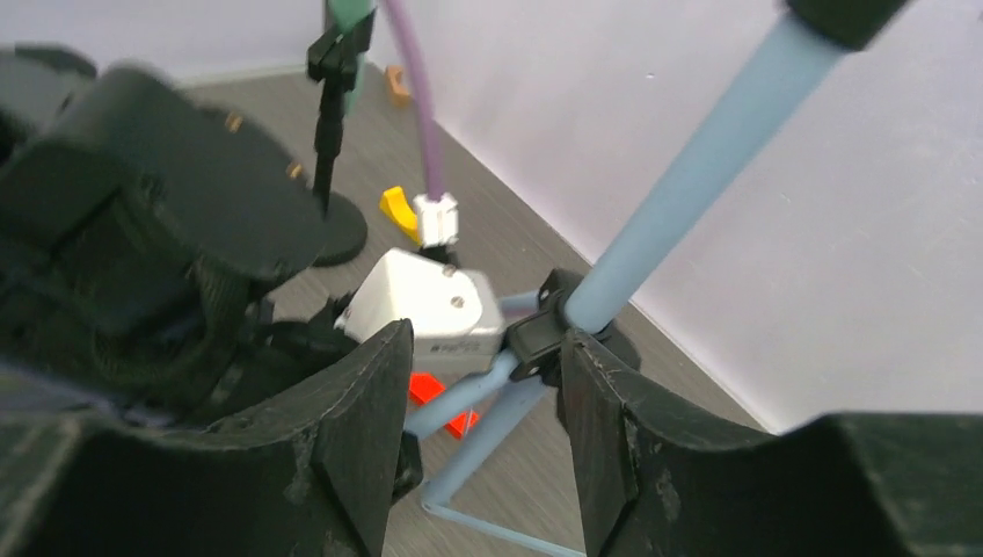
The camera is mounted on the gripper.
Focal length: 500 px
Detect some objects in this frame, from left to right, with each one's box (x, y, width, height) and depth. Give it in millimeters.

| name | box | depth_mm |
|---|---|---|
| yellow plastic part | [379, 186, 42, 59] | 596 |
| orange block | [385, 65, 27, 43] | 749 |
| light blue tube frame | [406, 16, 441, 541] | 124 |

